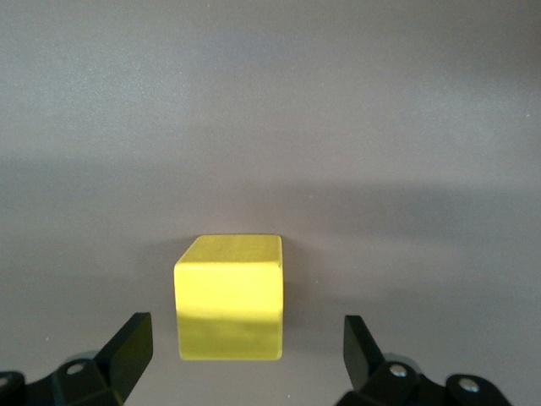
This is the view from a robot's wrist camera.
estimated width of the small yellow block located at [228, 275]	5 centimetres
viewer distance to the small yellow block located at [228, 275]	15 centimetres
